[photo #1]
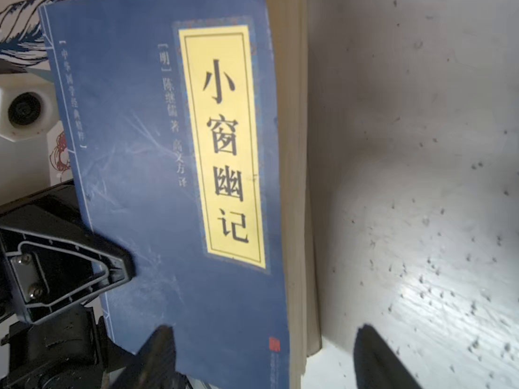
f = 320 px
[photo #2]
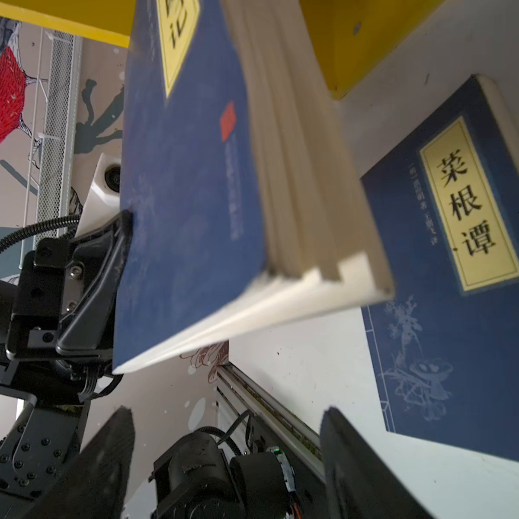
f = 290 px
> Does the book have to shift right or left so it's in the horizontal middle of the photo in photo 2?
left
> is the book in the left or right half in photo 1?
left
